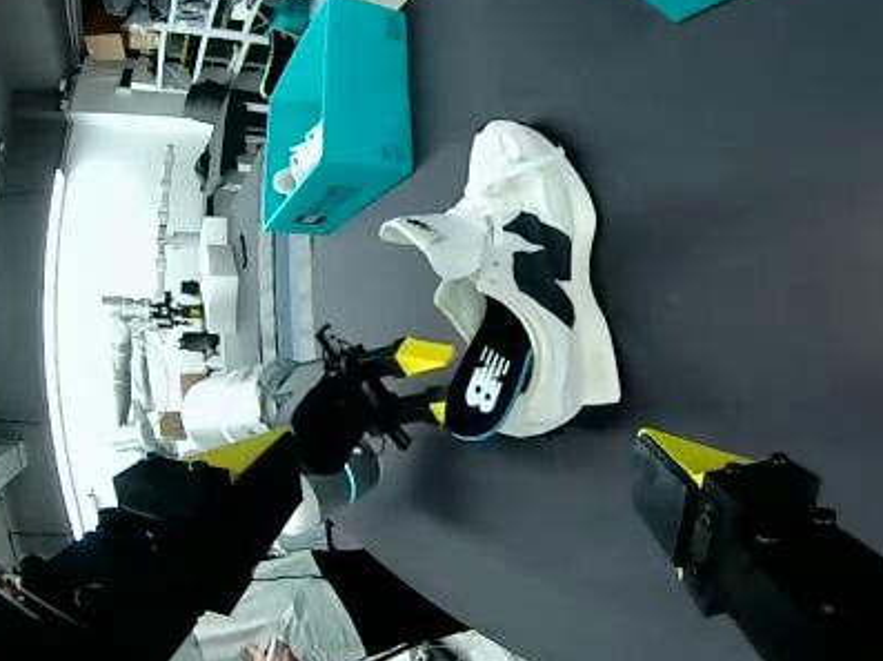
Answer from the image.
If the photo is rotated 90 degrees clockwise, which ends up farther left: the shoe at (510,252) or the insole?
The insole.
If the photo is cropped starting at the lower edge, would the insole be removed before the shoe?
Yes.
